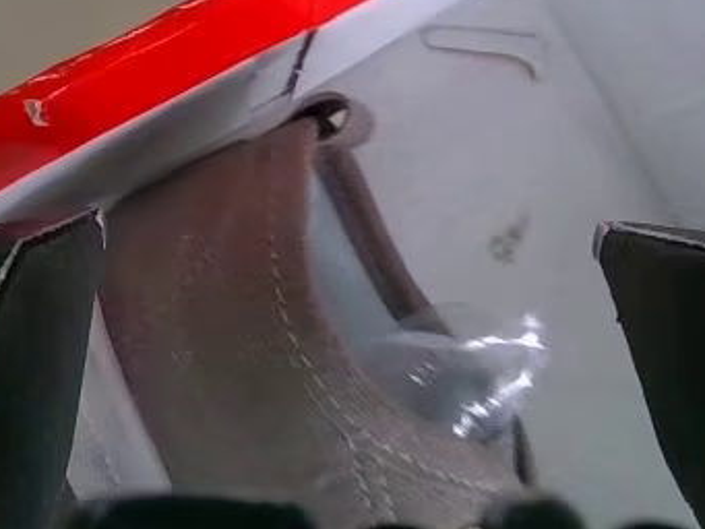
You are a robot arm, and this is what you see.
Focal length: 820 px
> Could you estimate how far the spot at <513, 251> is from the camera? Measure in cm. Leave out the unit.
18.4
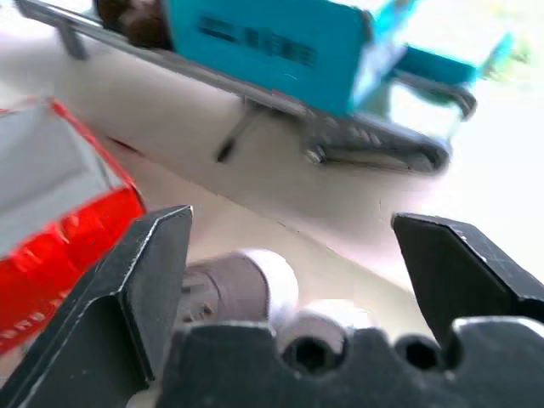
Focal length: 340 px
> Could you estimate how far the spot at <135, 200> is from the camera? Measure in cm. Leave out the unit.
24.5
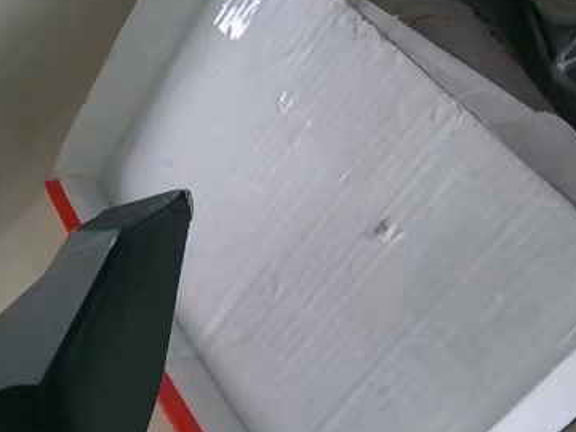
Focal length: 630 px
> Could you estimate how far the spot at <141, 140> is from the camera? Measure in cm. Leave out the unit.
27.9
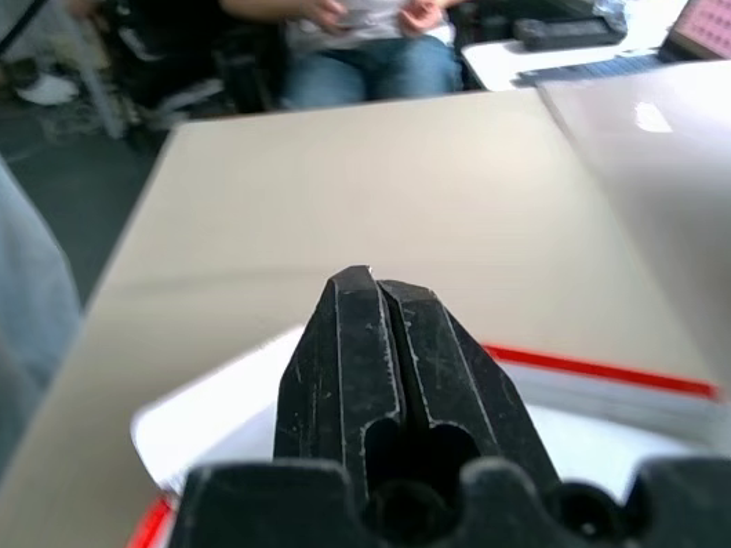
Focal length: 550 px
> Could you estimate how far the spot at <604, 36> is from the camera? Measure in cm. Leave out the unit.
97.6
